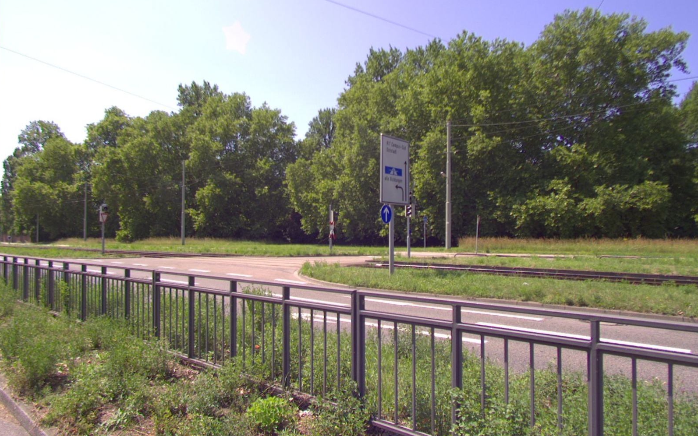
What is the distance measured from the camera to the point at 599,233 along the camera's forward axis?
3988 cm

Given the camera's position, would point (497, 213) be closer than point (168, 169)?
Yes

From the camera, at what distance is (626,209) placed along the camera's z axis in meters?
37.6

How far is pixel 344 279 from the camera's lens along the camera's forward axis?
14.0 meters

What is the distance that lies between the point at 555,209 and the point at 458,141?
11926 mm

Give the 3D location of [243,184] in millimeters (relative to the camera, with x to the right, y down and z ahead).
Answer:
(-18625, -5711, 75919)

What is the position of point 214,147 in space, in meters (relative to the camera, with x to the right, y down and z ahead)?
(-20.18, -10.27, 64.82)

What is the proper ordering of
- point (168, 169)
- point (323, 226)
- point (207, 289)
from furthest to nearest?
point (168, 169)
point (323, 226)
point (207, 289)

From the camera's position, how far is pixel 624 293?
9788 millimetres

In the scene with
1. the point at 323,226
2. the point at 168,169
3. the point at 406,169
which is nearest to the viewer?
the point at 406,169

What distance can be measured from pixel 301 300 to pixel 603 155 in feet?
136

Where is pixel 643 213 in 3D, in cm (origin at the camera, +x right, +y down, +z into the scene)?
(2766, -40, 4269)

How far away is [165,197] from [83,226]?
16882mm

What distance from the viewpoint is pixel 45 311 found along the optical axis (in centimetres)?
601

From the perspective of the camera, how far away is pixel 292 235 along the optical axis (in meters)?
68.1

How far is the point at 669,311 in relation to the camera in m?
8.62

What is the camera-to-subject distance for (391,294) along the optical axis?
490 inches

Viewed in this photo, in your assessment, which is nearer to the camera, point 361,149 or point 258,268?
point 258,268

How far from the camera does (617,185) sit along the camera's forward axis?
37.9 metres

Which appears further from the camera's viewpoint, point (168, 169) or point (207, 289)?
point (168, 169)

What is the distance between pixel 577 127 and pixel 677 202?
35.9 ft

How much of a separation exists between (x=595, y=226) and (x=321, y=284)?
110 feet

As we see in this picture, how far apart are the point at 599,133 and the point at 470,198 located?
1240cm
